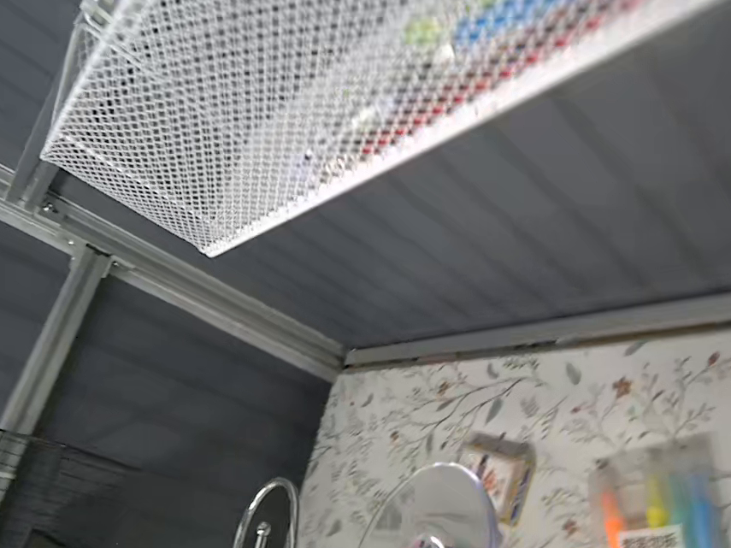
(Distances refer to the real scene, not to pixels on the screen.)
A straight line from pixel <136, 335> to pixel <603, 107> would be twenty-six inches long.
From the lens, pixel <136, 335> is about thirty-one inches away.
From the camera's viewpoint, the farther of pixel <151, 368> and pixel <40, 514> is pixel <151, 368>.
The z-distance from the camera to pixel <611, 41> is six inches.
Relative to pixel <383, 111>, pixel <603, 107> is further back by five inches.
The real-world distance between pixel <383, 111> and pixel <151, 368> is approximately twenty-six inches.
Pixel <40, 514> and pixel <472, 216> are twenty-three inches apart.
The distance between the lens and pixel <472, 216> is twenty inches.
